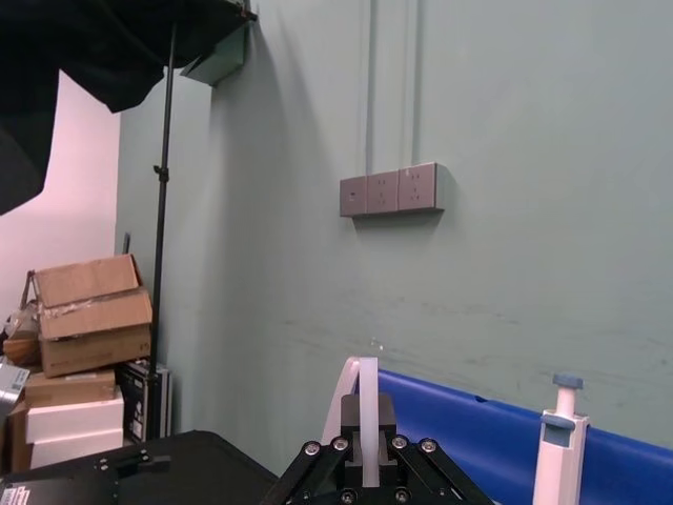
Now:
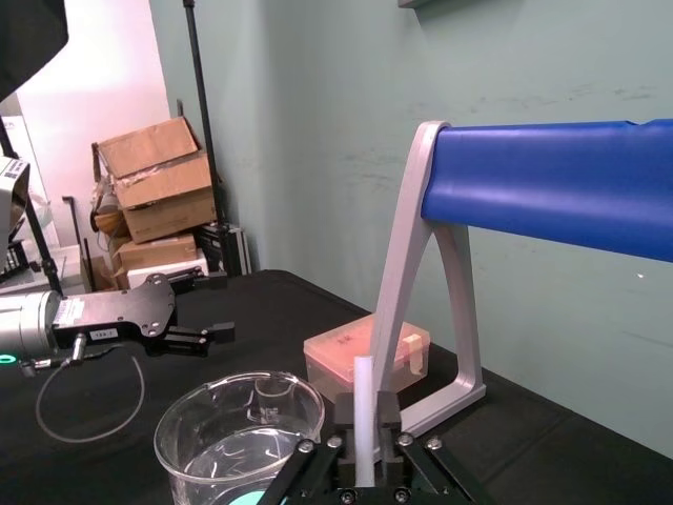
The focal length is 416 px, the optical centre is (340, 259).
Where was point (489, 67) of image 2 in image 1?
[407, 275]
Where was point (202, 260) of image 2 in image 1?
[119, 400]
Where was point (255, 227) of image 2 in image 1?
[183, 367]
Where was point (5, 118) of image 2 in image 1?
out of view
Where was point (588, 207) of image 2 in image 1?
[457, 453]
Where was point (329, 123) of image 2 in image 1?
[272, 289]
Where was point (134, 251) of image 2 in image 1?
[43, 387]
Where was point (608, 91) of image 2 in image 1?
[492, 312]
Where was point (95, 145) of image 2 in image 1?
[31, 273]
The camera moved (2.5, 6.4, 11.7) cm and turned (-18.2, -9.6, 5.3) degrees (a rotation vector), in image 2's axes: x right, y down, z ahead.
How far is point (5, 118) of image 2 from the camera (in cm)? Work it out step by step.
In image 1: out of view, so can't triangulate
Estimated depth ≈ 204.2 cm
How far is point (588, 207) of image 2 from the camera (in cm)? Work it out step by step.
In image 1: (457, 453)
Lens distortion: small
With the camera's turn undone = (457, 453) rotated by (18.2, 9.6, -5.3) degrees = (534, 302)
Shift in y = 302 − 207 = 95 px
Pixels from centre = 302 − 259 = 43 px
Depth = (focal length × move down − pixels from centre × move ahead) ÷ shift = (416 × 6.4 − 43 × 11.7) ÷ 95 = (2662.4 − 503.1) ÷ 95 = 2159.3 ÷ 95 = 22.7 cm
